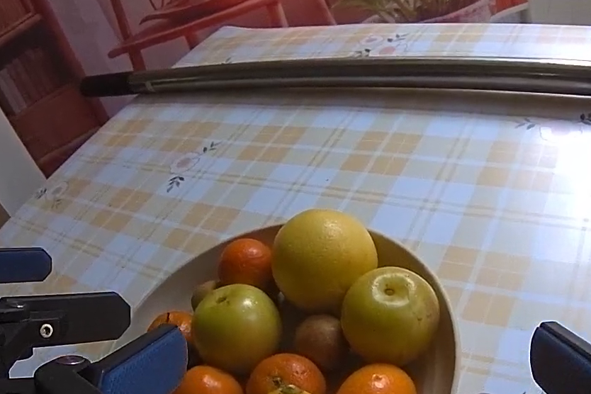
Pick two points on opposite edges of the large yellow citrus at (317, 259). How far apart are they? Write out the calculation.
True size: about 5.4 cm
Opposite edges: (287, 298), (353, 216)
Size in pixels = sqrt((353 - 287)^2 + (298 - 216)^2) = 105 px
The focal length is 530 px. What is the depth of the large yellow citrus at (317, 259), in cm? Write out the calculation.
Depth = focal length * true size / size in pixels = 530 * 5.4 / 105 = 27.3 cm
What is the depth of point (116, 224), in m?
0.42
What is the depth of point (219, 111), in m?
0.53
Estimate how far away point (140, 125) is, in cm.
55.7
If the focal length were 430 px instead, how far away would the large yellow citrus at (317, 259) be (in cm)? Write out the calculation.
Depth = focal length * true size / size in pixels = 430 * 5.4 / 105 = 22.1 cm
